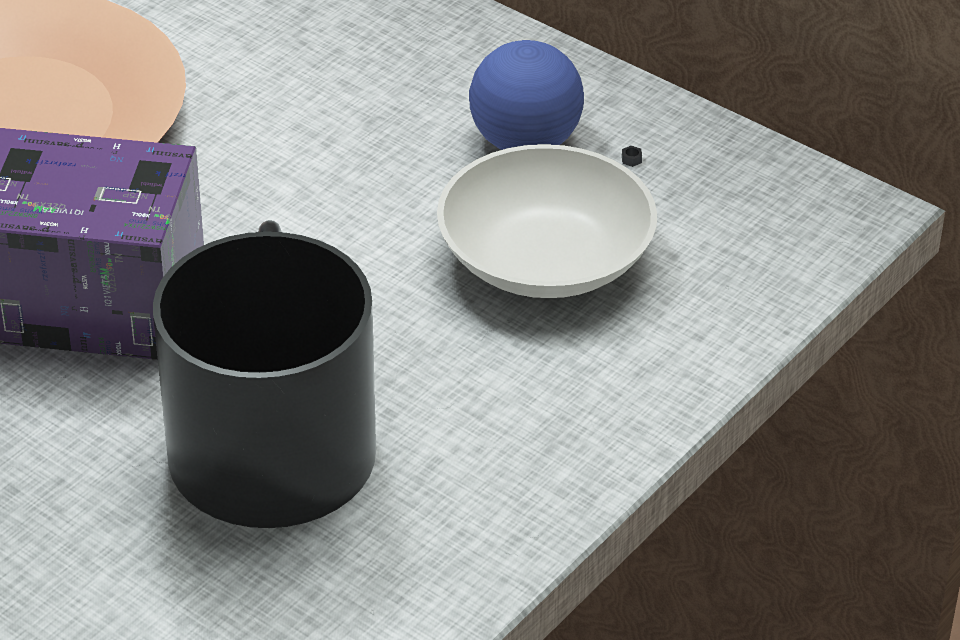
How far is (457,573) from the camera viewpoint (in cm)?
111.1

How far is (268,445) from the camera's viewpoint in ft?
3.597

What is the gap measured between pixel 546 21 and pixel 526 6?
0.049 feet

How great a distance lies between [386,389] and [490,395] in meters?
0.047

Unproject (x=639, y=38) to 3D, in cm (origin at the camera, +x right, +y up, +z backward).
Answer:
(8.7, 15.4, -145.5)

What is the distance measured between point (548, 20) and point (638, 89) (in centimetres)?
15.0

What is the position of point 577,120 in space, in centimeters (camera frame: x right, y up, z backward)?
(4.8, 9.8, -130.0)

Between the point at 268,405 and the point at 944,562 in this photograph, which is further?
the point at 944,562

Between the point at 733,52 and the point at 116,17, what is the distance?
32.6cm

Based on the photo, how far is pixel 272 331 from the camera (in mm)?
1173

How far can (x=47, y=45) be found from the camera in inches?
53.99

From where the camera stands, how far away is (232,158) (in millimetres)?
1315

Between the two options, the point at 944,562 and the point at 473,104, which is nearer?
the point at 473,104

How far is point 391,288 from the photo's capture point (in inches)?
48.98

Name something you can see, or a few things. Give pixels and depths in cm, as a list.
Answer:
- ball [526, 95]: 127.9 cm
- nut [629, 153]: 131.8 cm

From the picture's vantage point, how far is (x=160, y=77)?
4.390 feet

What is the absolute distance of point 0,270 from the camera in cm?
118.2

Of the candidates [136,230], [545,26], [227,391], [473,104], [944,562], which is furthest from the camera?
[944,562]
